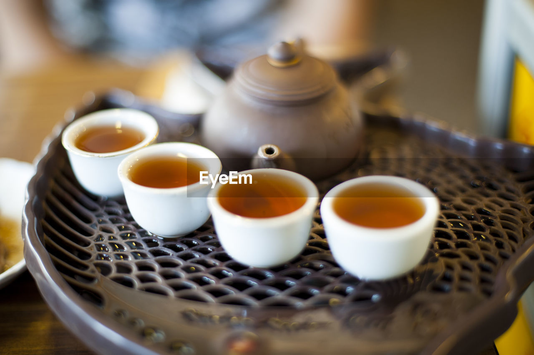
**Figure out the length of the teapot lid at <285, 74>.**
about 0.065 metres

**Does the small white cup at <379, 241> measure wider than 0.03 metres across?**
yes

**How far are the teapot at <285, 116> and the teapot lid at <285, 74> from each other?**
about 0.028 metres

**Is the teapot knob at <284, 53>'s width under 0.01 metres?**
no

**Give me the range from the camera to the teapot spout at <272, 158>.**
about 0.398 metres

